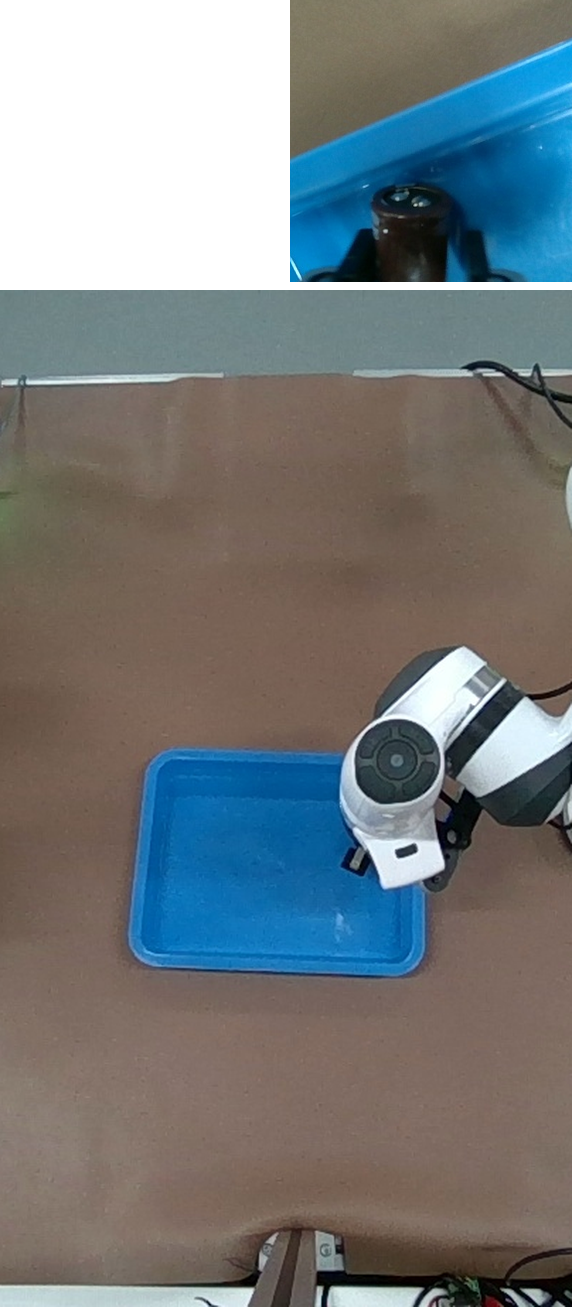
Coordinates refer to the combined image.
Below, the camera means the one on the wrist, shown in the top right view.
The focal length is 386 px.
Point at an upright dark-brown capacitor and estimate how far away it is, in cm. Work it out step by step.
Pixel: (410, 246)
Opposite edges: (378, 269), (446, 269)
Size in pixels = 446 - 378 = 68 px
True size: about 2.3 cm
Depth = focal length * true size / size in pixels = 386 * 2.3 / 68 = 13.1 cm
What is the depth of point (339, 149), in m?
0.123
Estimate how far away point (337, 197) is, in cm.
15.7
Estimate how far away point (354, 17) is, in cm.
14.6
